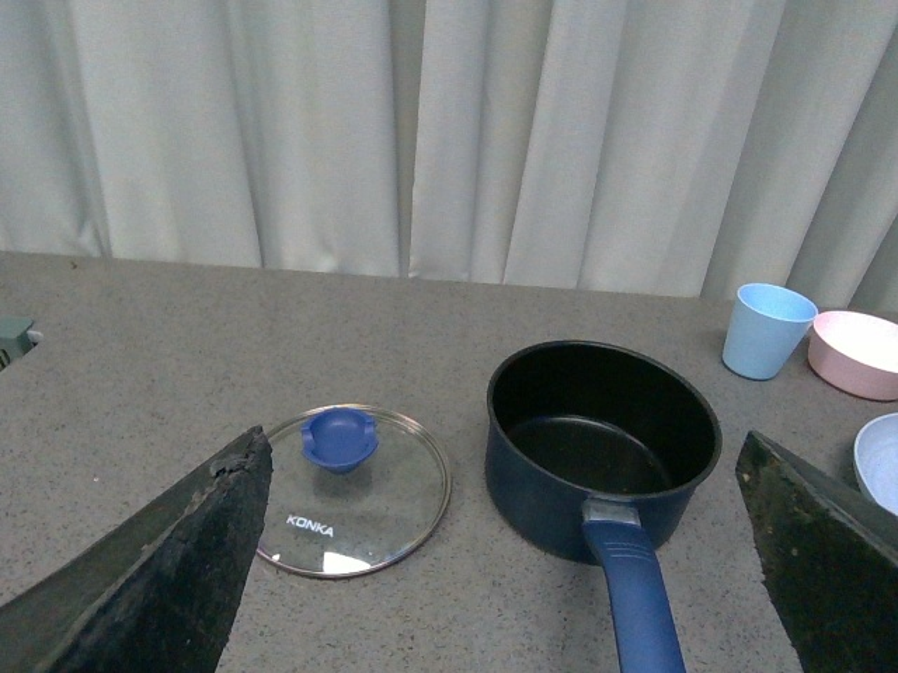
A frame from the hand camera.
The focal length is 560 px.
<question>If someone meant to list the lid knob and the blue cup from right to left but mistakenly went left to right, which would they name first, the blue cup or the lid knob?
A. the lid knob B. the blue cup</question>
<answer>A</answer>
<question>Coming at the lid knob from the same side as the blue cup: is that the left or right in the camera image?
A. right B. left</question>
<answer>A</answer>
<question>In a horizontally flipped print of this photo, which half, left or right, should you tell a friend to check for the pot at (604, 445)?
A. right B. left</question>
<answer>B</answer>
<question>If the image were displayed upside down on a monitor, which of the lid knob or the blue cup would a viewer see further up the screen?
A. the lid knob B. the blue cup</question>
<answer>A</answer>
